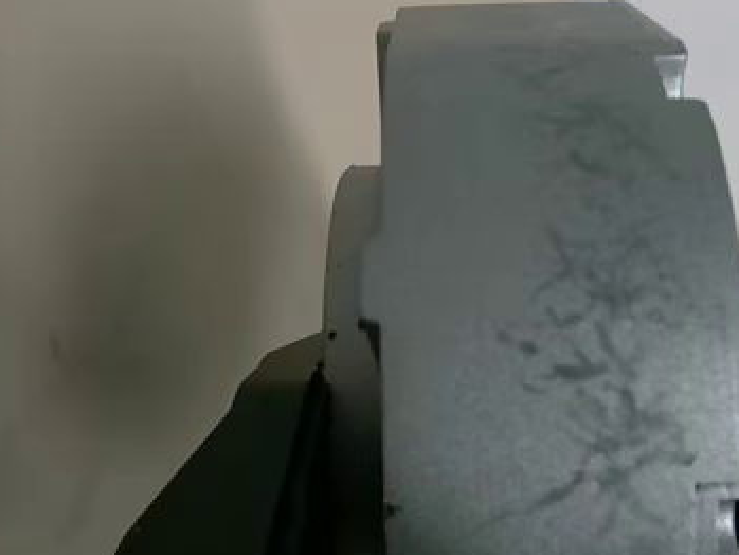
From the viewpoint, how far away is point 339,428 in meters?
0.075

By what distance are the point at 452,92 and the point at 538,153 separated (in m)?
0.010

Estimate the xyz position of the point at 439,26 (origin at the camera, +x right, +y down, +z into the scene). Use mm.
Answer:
(7, -25, 84)

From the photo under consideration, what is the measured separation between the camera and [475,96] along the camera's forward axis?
7.4cm

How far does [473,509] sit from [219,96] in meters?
0.124

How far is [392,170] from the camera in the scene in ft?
0.233

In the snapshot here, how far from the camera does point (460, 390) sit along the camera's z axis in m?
0.062

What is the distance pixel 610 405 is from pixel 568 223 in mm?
15

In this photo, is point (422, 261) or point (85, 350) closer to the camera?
point (422, 261)

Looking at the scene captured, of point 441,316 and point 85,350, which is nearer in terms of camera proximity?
point 441,316

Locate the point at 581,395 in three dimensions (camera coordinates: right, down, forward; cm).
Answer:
(1.6, 0.9, 6.1)

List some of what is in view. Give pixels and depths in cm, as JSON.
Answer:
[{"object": "dull grey motor housing", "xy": [551, 450], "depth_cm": 6.0}]

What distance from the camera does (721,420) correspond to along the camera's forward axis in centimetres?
6.1

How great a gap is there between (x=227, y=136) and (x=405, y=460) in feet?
0.386

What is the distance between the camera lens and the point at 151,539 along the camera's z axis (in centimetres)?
6.5

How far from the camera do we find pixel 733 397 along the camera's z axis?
0.201ft

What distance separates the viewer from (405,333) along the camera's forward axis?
6.5cm
